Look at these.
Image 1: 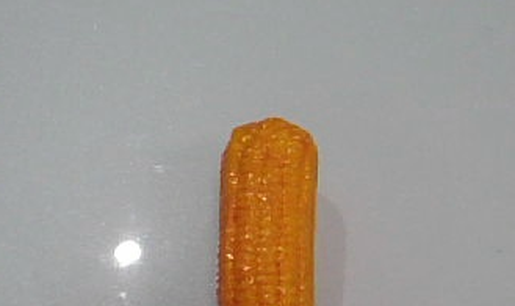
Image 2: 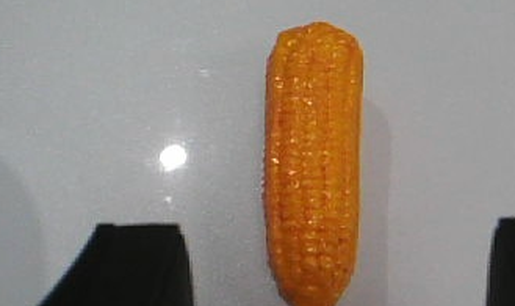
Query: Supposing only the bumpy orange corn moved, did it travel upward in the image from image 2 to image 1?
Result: no
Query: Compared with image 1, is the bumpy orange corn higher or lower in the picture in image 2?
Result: higher
